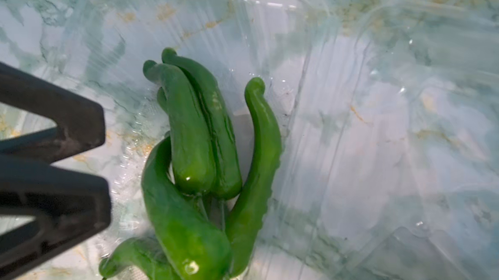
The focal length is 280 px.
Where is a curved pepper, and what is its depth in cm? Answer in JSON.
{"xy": [245, 219], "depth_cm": 14.2}
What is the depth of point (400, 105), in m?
0.15
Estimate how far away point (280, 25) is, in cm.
17.8
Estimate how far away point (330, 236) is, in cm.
14.9
